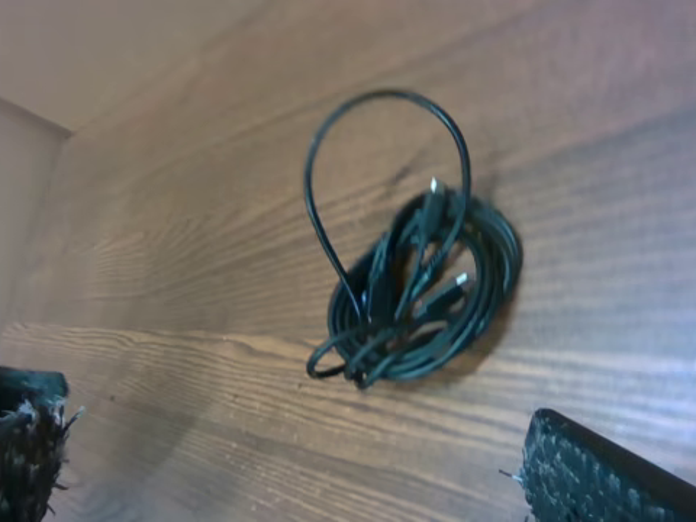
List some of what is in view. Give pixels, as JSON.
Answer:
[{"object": "cables", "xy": [419, 283]}]

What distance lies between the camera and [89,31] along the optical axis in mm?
589

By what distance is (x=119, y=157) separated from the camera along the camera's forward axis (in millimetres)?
678

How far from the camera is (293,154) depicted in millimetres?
412

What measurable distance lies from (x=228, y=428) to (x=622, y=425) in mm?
265

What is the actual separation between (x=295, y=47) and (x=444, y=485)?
0.40m

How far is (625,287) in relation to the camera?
229 mm

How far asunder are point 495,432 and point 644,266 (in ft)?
0.34

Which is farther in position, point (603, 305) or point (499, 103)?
point (499, 103)

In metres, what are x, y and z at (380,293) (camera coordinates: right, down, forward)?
(0.018, 0.019, 0.280)

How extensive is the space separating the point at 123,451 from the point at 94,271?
0.900ft

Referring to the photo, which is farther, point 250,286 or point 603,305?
point 250,286

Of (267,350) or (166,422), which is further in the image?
(166,422)

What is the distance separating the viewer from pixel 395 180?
13.05 inches

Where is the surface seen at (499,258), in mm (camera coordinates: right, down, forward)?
(78, -1, 255)

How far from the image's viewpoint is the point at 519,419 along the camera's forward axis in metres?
0.24

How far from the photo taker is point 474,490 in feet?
0.79

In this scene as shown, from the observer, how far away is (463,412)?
25.7cm
